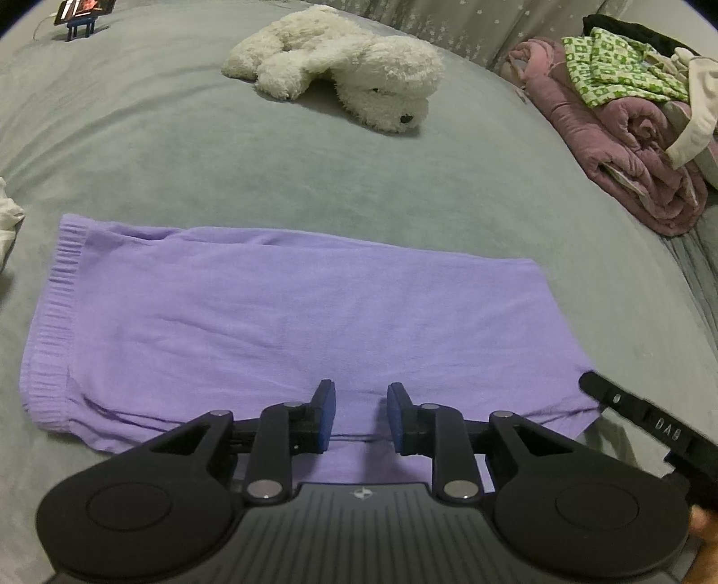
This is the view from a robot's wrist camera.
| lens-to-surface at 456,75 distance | 70.2 cm. |
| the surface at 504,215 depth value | 34.3 cm. |
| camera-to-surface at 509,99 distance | 81.0 cm. |
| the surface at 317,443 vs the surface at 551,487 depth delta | 4.0 cm. |
